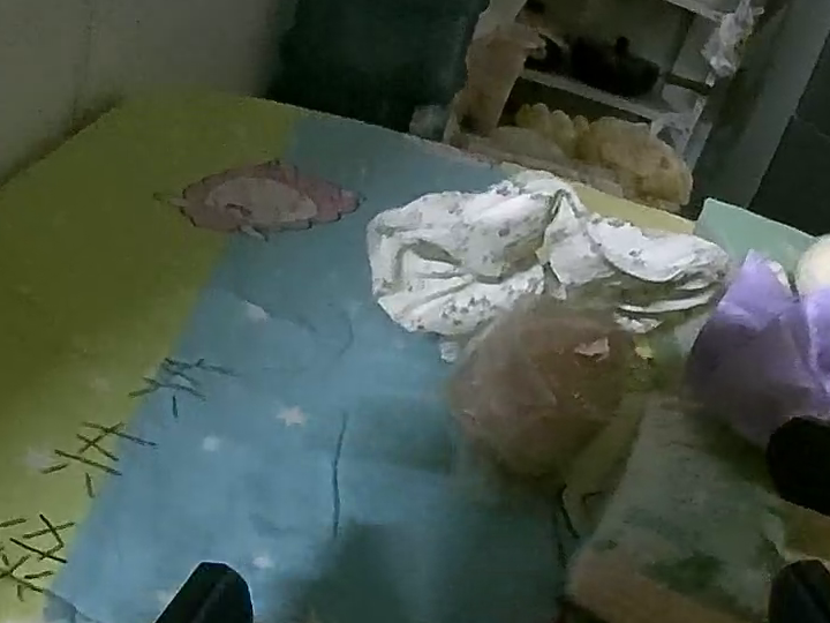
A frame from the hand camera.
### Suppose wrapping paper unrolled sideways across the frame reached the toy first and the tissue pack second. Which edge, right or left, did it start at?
Right.

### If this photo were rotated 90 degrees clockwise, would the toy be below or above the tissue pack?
Below.

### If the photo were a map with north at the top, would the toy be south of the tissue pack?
No.

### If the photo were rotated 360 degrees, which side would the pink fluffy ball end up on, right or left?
Right.

